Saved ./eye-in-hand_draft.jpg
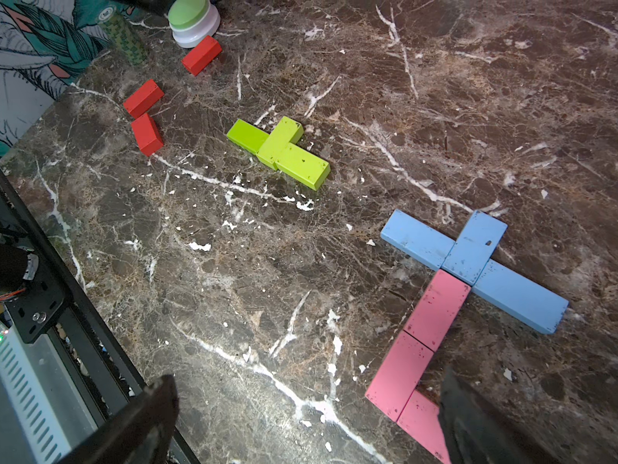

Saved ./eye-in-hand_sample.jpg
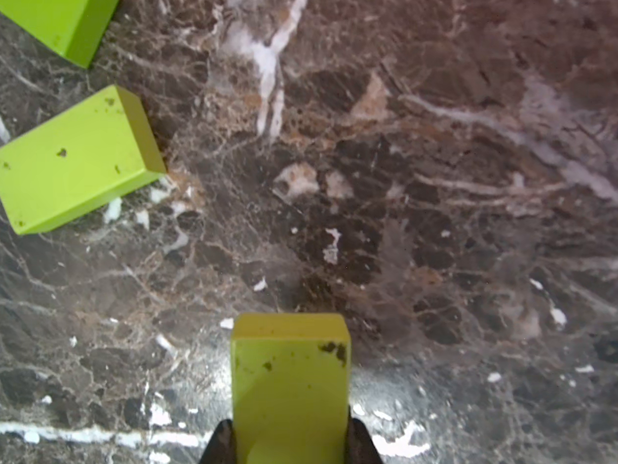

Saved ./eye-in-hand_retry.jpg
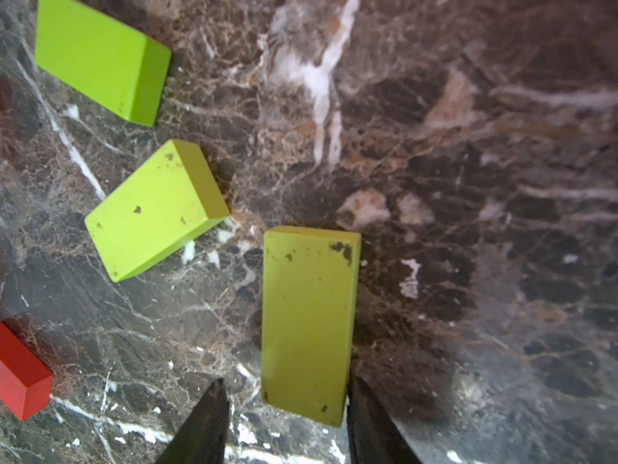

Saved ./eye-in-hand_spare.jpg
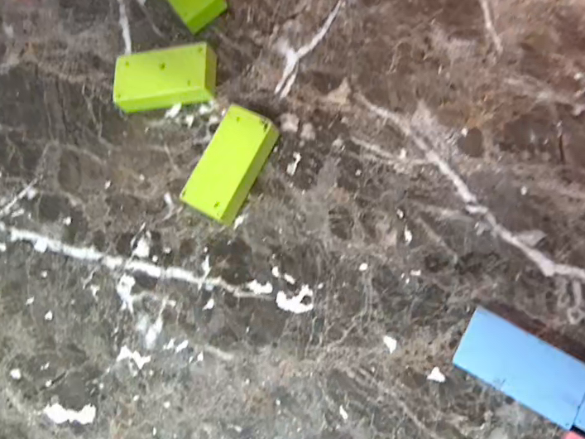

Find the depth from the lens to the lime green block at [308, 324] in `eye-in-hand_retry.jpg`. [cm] 8.5 cm.
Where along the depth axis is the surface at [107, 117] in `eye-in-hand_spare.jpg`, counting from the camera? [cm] 38.4 cm.
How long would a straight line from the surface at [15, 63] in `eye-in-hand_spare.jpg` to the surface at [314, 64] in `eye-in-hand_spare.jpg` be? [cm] 21.4 cm.
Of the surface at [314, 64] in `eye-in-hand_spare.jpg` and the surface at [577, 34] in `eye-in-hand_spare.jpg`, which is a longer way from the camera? The surface at [314, 64] in `eye-in-hand_spare.jpg`.
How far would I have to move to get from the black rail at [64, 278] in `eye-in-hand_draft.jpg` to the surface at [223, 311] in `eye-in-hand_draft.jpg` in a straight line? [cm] 25.1 cm.
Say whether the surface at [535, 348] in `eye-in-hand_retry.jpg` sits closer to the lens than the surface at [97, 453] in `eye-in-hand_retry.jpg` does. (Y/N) Y.
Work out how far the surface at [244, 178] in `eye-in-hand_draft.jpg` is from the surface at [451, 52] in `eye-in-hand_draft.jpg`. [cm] 29.1 cm.
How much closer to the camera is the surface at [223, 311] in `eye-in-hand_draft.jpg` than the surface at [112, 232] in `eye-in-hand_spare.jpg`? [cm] 7.7 cm.
